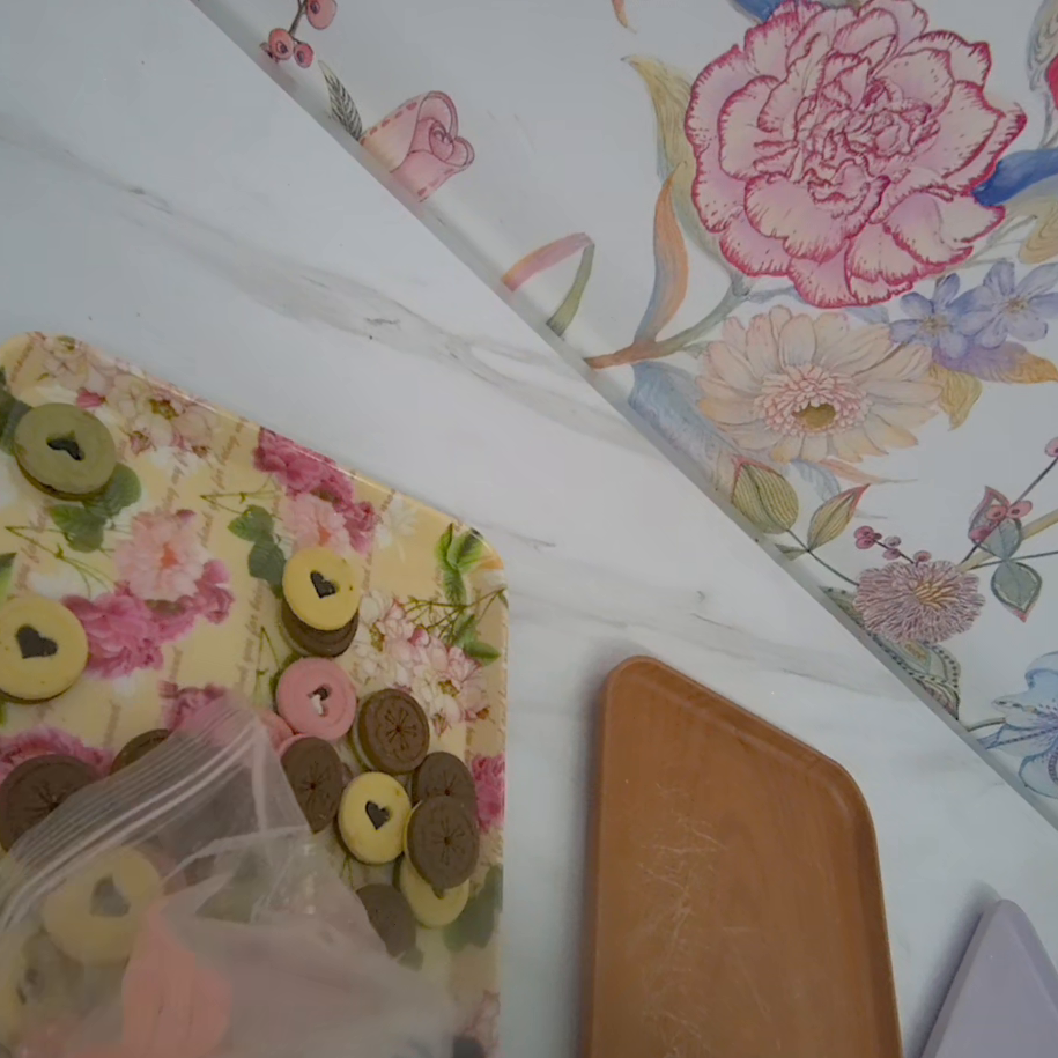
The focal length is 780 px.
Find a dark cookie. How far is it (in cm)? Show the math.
Location: (389, 718)
Endpoints: (372, 693), (411, 770)
Span in the image = sqrt((411 - 372)^2 + (770 - 693)^2) = 86 px
Actual span ≈ 3.0 cm
Distance from the camera = focal length * actual span / span in the image = 780 * 3.0 / 86 = 27.2 cm
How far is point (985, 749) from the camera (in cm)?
66.9
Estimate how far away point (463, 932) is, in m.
0.29
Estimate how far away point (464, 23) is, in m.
0.39
